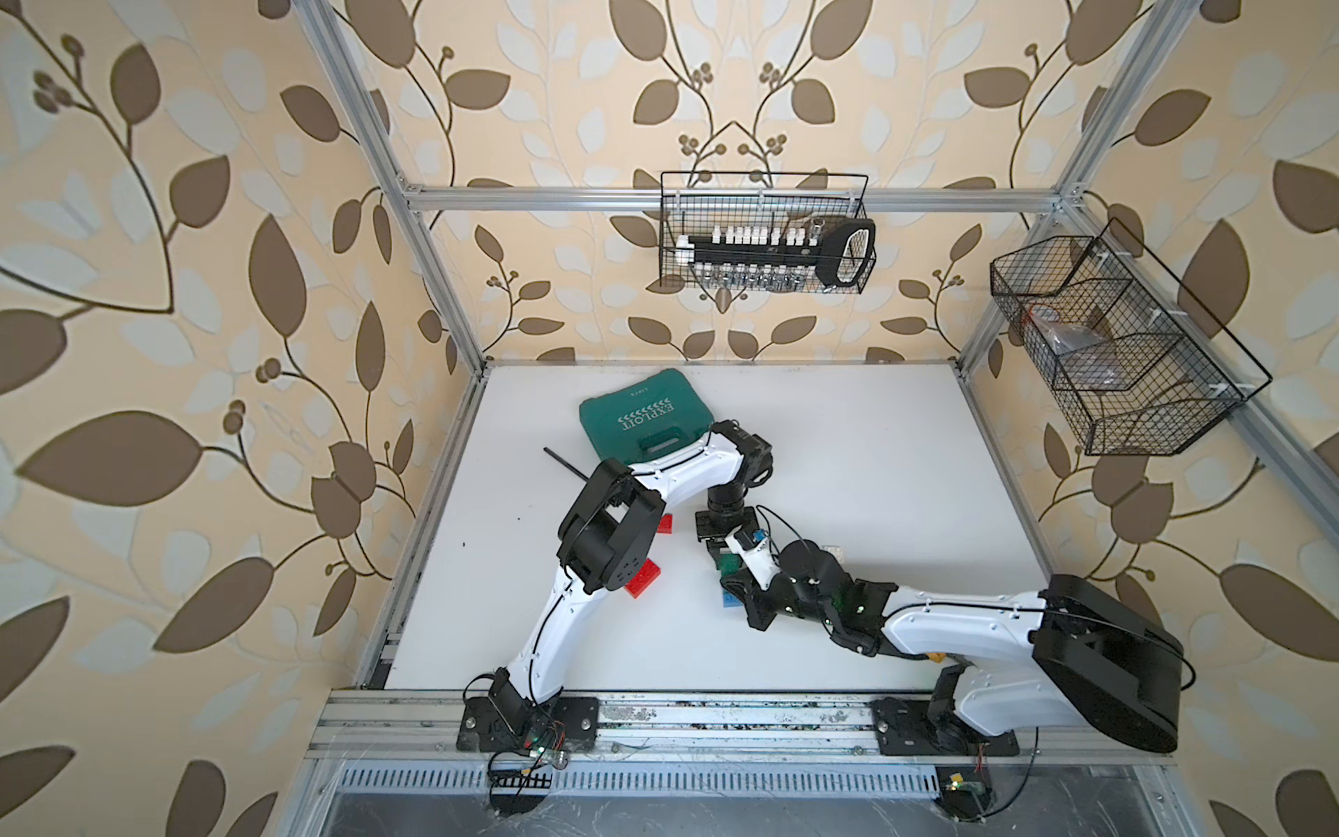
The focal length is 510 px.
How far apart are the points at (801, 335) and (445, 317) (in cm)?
80.5
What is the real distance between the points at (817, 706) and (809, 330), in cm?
76.6
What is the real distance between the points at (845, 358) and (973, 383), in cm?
31.9
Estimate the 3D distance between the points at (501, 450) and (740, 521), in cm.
55.0
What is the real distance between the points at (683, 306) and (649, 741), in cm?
81.8
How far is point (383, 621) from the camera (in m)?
0.908
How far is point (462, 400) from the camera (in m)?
1.228
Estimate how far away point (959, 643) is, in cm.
53.7
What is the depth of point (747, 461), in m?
0.720
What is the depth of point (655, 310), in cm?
114.0
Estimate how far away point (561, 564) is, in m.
0.607
